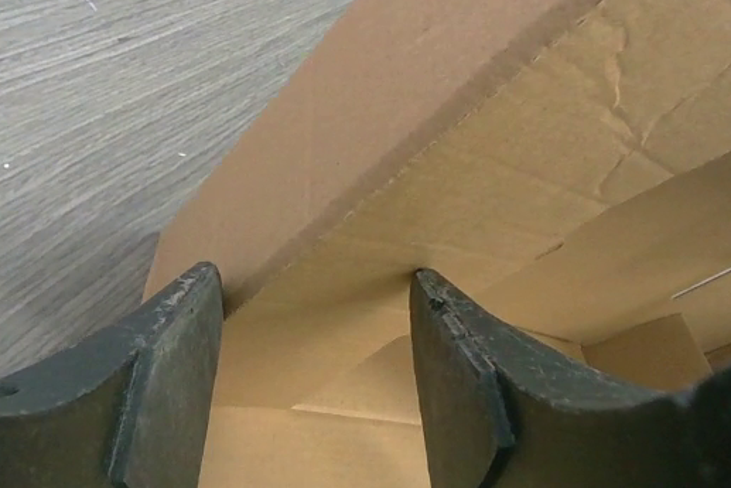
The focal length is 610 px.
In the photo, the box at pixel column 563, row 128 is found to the right of the gripper.
